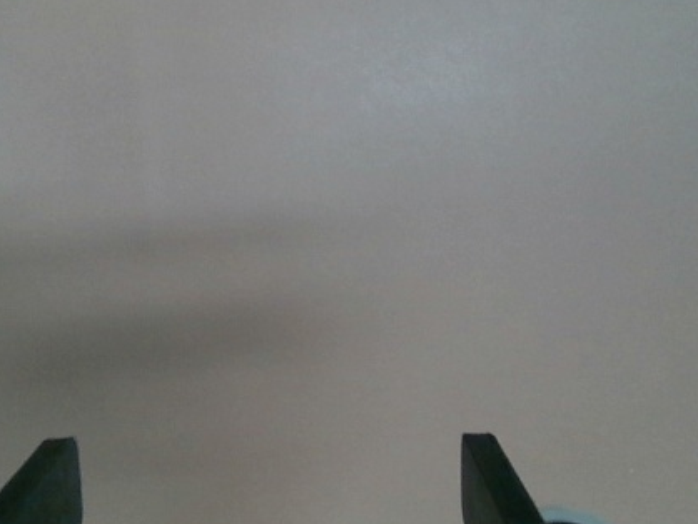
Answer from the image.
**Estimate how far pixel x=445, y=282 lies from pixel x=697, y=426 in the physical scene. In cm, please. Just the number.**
27.9

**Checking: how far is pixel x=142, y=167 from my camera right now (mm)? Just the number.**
569

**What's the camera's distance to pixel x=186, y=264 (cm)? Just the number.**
58.7

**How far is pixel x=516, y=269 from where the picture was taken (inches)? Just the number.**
23.7

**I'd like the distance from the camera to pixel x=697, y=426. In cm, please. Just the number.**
63.8

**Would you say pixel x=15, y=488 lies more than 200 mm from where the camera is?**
No

